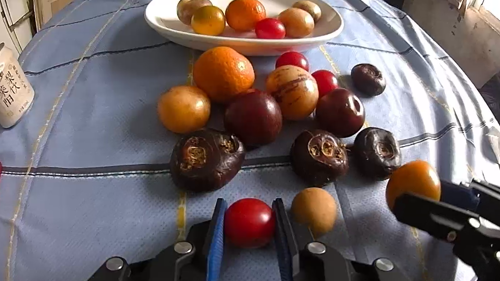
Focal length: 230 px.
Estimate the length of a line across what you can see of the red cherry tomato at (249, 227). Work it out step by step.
Physical size: about 2.7 cm
Opposite edges: (249, 197), (249, 248)
Apparent size = 248 - 197 = 51 px
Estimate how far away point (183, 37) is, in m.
0.18
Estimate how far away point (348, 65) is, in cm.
23.7
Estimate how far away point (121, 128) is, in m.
0.16
